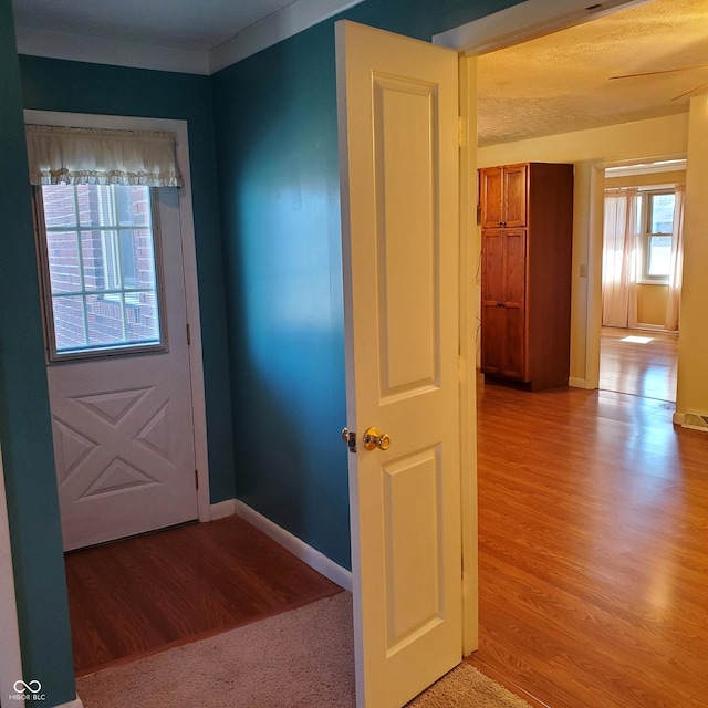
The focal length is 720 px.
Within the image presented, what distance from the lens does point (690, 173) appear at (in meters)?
5.40

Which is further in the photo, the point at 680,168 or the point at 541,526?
the point at 680,168

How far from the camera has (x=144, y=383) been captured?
380cm

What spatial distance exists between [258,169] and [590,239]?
4.39 meters

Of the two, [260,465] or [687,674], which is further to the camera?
[260,465]

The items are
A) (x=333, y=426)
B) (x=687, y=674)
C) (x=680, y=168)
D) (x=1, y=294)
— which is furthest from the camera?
(x=680, y=168)

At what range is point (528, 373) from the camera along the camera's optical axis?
6.86 metres

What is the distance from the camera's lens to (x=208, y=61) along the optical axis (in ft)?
12.2

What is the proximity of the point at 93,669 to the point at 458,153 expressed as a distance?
222cm

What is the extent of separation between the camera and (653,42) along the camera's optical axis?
366 centimetres

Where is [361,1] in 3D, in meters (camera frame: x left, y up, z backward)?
(-0.03, 1.31, -2.67)

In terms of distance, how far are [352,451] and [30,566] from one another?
3.49 ft

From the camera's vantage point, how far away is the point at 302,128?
10.2 ft

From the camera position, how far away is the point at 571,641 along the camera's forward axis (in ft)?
8.90

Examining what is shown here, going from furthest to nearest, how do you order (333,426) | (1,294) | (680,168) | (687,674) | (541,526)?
(680,168), (541,526), (333,426), (687,674), (1,294)

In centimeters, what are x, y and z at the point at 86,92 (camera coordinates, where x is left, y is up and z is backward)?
(128, 125, -345)

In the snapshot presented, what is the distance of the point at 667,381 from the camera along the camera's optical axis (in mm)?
7180

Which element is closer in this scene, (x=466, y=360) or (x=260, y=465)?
(x=466, y=360)

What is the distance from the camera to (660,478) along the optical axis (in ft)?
14.6

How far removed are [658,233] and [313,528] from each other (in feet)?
28.4

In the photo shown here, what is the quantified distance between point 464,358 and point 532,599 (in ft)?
4.00

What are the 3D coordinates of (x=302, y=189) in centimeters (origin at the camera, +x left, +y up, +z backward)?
(22, 72, -315)

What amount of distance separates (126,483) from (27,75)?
6.74 ft
